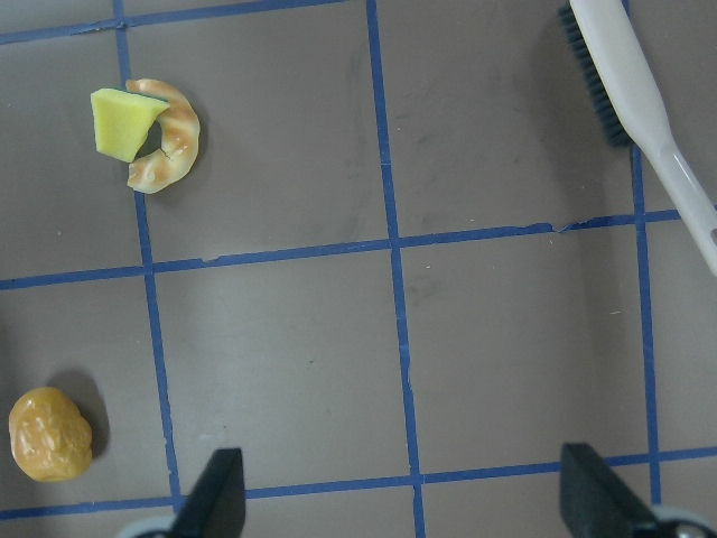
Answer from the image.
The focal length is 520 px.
**Question:** How far apart are the fingertips and the handle seen at (683, 187)?
**Answer:** around 40.1 centimetres

